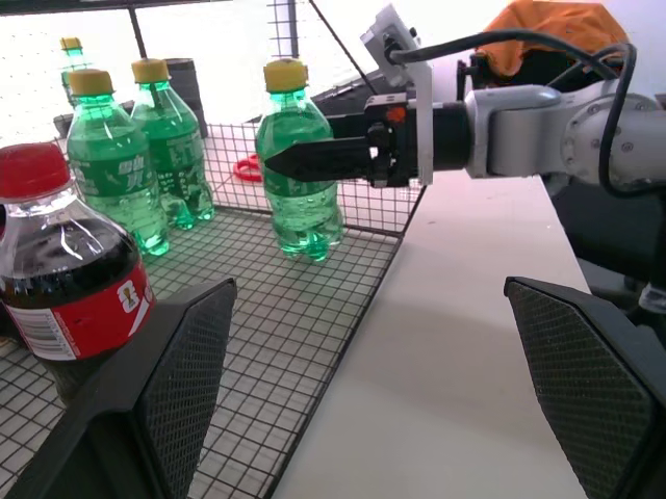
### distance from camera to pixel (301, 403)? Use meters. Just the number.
0.244

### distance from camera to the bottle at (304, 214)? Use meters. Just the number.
0.333

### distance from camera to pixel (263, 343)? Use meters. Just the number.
0.286

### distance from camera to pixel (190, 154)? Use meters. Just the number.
0.392

